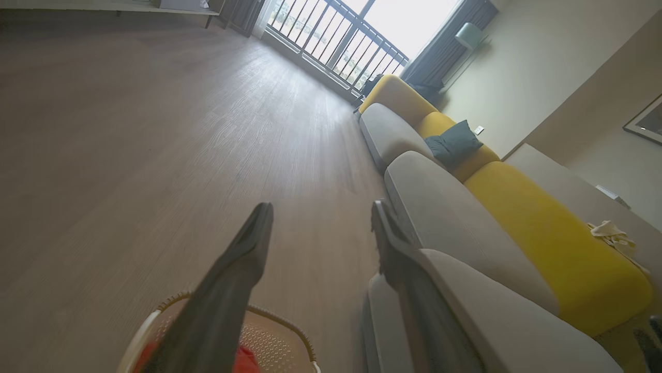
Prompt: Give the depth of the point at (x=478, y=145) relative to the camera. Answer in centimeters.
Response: Approx. 182.5 cm

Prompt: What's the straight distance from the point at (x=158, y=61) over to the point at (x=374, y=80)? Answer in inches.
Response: Approx. 95.3 in

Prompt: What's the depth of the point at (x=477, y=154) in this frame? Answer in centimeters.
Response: Approx. 183.0 cm

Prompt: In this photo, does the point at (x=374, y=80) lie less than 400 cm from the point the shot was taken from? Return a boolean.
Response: True

